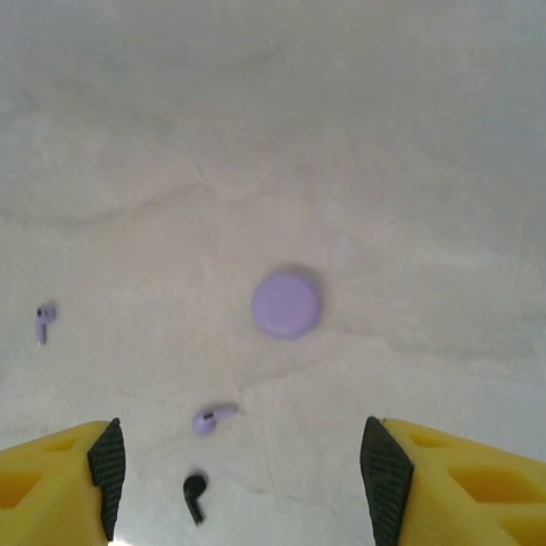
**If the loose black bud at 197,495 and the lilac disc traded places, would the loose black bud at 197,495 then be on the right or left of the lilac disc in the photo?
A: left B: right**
B: right

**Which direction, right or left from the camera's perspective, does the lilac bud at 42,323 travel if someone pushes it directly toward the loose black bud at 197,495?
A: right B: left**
A: right

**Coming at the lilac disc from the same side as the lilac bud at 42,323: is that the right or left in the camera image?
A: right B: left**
B: left

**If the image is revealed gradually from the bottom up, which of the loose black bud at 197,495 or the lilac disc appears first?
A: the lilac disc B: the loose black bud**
B: the loose black bud

